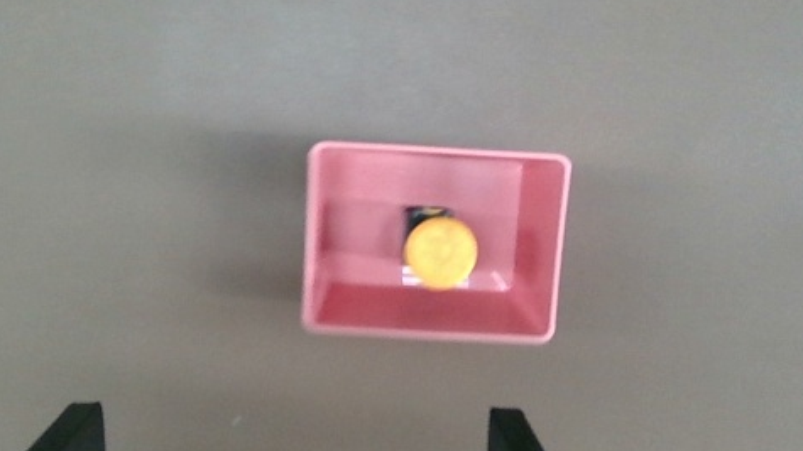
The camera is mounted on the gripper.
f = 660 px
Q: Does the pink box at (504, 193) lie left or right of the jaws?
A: right
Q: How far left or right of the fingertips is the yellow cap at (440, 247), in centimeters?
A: 6.3 centimeters right
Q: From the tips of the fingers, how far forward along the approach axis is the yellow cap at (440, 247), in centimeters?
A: approximately 19.0 centimeters
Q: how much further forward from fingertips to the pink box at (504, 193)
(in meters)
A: approximately 0.272 meters
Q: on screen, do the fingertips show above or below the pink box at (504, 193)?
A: below
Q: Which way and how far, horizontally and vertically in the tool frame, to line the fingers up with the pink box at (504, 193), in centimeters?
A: 11.8 centimeters right and 2.4 centimeters up
